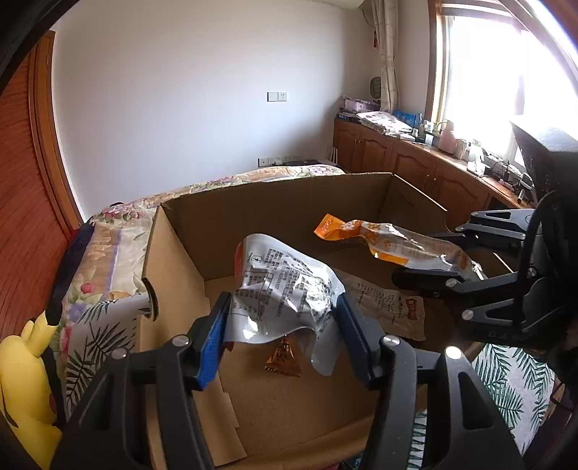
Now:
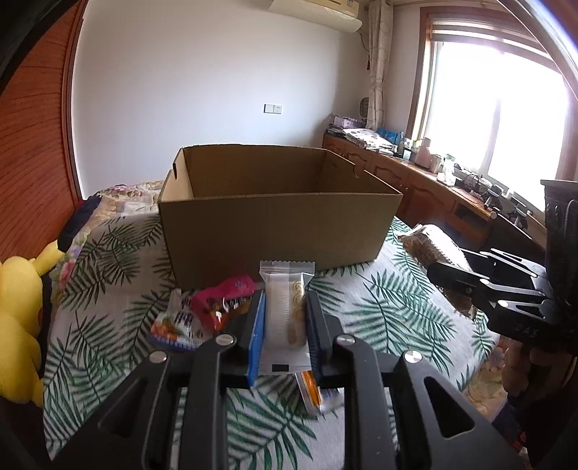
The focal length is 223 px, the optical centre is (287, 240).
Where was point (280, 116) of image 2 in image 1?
[286, 103]
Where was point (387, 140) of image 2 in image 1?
[406, 124]
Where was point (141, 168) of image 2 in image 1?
[139, 177]
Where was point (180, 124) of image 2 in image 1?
[176, 124]
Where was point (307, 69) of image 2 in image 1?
[310, 50]
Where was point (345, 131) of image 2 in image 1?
[359, 115]
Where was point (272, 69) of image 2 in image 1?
[271, 54]
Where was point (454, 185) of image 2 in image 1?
[484, 174]
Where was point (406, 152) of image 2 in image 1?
[428, 136]
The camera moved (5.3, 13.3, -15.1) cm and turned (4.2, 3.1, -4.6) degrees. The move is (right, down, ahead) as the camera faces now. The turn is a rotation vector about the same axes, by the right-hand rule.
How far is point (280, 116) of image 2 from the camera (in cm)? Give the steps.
Same point in image 1: (286, 103)
Lens distortion: too large to triangulate
Depth ~ 187.9 cm
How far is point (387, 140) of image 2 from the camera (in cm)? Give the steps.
Same point in image 1: (406, 124)
Lens distortion: too large to triangulate
Depth ~ 168.1 cm
